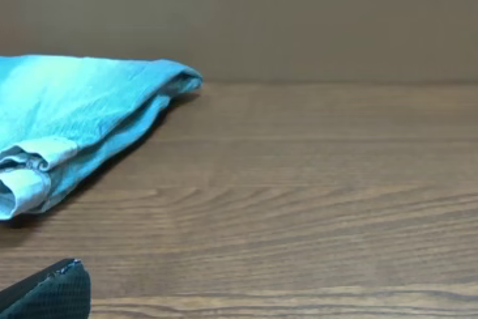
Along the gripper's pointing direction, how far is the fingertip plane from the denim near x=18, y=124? about 31.0 cm
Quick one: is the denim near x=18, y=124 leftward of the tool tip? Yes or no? yes
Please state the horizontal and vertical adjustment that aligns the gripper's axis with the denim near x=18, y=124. left: 27.5 cm, down: 10.4 cm
